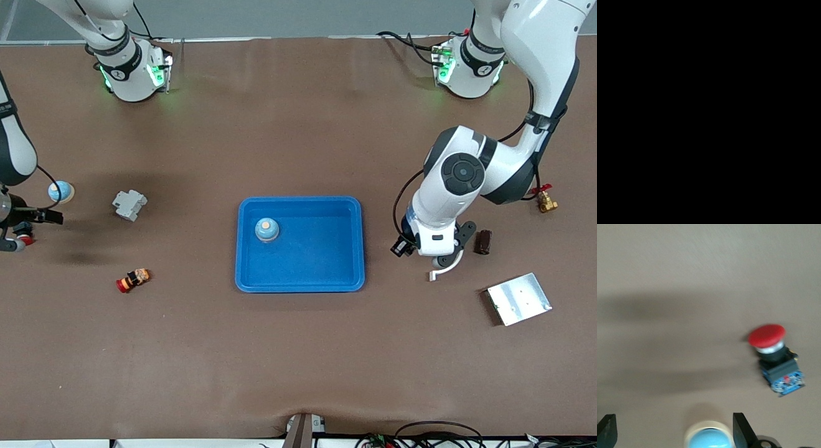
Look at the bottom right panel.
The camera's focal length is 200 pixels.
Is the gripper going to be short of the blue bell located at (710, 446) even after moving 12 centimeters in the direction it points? No
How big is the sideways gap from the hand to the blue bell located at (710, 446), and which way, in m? Best guess: 0.039 meters right.
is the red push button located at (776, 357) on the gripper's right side Yes
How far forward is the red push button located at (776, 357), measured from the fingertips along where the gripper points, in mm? Approx. 50 millimeters.
